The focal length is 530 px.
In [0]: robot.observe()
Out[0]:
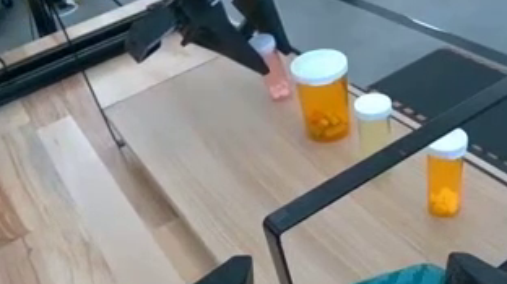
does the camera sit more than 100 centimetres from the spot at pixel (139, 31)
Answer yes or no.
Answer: no
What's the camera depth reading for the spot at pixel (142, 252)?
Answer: Approximately 45.6 centimetres.
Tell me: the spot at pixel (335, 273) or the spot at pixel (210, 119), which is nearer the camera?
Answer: Going with the spot at pixel (335, 273).
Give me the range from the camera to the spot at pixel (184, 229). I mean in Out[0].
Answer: I'd estimate 46.6 centimetres.
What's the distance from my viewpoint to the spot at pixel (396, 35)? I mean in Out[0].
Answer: The spot at pixel (396, 35) sits about 251.5 centimetres away.
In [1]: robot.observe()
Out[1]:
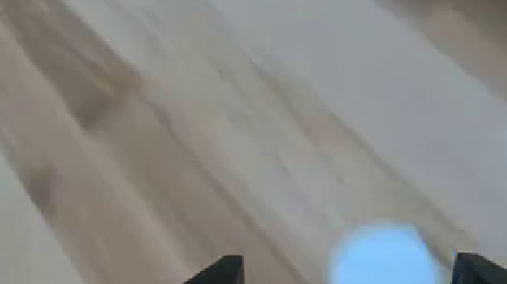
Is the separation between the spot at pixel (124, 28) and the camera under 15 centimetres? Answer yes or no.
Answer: no
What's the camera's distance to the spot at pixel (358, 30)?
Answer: Depth: 21.2 centimetres.
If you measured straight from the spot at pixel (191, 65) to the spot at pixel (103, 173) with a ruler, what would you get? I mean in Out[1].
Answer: My estimate is 6.4 centimetres.
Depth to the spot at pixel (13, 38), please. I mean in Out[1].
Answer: I'd say 30.3 centimetres.
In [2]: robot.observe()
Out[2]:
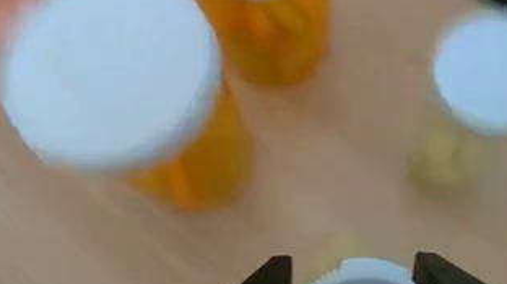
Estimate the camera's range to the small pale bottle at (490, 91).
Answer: Roughly 10.4 centimetres from the viewpoint.
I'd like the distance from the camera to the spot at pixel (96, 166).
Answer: Somewhere near 10.7 centimetres.
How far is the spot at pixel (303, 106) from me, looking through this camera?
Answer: It's 17.5 centimetres away.
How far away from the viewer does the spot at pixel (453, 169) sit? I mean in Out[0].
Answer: 33.6 centimetres.
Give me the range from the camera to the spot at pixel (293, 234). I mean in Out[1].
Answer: 20.1 centimetres, roughly.
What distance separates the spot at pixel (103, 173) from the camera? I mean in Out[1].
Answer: It's about 25.1 centimetres away.
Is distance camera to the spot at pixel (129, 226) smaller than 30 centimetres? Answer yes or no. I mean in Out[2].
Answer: yes
